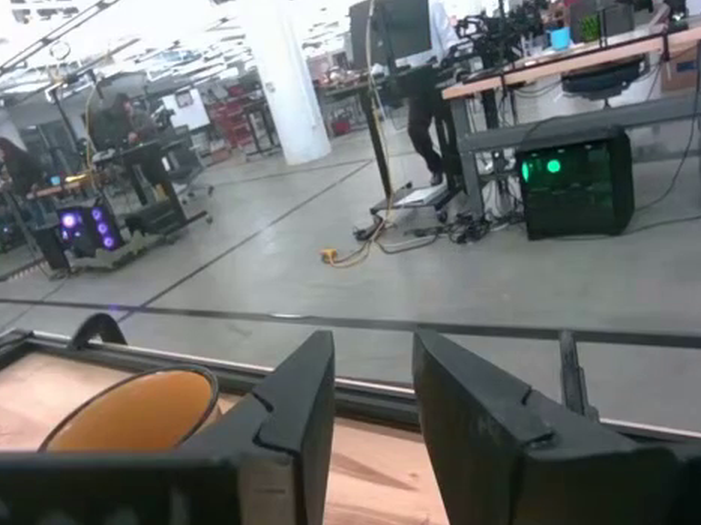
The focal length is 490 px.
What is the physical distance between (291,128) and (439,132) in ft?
7.44

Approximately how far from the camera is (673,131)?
2993 mm

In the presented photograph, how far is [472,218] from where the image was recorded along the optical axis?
2.94 m

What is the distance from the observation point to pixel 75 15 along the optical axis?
4.33 metres

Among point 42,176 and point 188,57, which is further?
point 188,57

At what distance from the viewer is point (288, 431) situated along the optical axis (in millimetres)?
62

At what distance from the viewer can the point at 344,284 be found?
260.9 centimetres

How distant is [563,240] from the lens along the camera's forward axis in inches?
94.62

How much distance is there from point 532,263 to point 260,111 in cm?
388.0

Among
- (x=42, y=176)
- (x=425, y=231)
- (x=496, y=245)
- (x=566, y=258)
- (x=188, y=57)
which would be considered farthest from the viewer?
(x=188, y=57)

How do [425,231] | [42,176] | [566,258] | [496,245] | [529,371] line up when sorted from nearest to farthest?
1. [529,371]
2. [566,258]
3. [496,245]
4. [425,231]
5. [42,176]

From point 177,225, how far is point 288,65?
6.413 feet

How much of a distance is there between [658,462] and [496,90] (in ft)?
9.87

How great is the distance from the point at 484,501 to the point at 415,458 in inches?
11.21

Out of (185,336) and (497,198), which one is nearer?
(185,336)

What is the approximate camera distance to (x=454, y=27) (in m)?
2.95

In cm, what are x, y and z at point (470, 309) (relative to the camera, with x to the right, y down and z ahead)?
(49.0, 19.4, 202.6)

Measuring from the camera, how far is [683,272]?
1.87 meters

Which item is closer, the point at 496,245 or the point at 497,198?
the point at 496,245

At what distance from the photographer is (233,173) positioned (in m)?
5.51

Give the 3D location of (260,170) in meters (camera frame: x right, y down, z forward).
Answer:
(-1.050, -1.070, 5.598)

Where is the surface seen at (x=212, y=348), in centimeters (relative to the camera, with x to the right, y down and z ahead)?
(-66.4, 41.2, 229.7)

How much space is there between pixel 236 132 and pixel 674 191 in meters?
4.10
